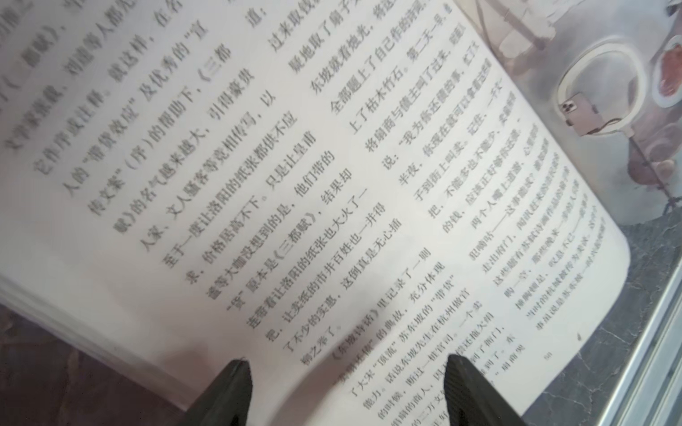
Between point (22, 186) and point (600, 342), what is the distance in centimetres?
27.2

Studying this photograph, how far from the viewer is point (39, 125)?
84mm

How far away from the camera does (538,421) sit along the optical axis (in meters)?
0.165

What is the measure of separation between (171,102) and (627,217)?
0.664 feet

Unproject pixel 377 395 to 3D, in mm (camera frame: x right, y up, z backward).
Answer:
(15, -69, -125)

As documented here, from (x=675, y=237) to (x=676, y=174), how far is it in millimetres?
93

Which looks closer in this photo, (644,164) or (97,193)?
(97,193)

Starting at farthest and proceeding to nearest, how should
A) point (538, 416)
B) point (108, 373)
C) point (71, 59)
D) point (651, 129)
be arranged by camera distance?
point (538, 416) → point (651, 129) → point (108, 373) → point (71, 59)

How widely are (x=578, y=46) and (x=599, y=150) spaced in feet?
0.147

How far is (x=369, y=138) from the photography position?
10.2cm

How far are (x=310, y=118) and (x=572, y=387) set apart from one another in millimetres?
202

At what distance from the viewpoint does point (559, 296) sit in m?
0.132

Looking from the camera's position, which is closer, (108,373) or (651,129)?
(108,373)

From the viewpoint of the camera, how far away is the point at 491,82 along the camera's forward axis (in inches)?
4.43

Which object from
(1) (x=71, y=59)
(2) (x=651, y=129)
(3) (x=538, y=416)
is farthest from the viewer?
(3) (x=538, y=416)

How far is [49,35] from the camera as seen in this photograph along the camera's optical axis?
0.261 feet

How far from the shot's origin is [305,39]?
91 millimetres

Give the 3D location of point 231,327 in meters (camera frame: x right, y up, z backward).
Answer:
(-0.038, -0.037, -0.108)

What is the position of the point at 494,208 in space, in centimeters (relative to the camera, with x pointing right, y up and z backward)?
(6.1, 0.2, -11.8)

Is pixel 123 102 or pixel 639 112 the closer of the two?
pixel 123 102

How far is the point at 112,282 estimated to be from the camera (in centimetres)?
9.8

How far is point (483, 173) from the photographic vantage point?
11.5cm

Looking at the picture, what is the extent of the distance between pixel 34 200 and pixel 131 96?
4.0 cm
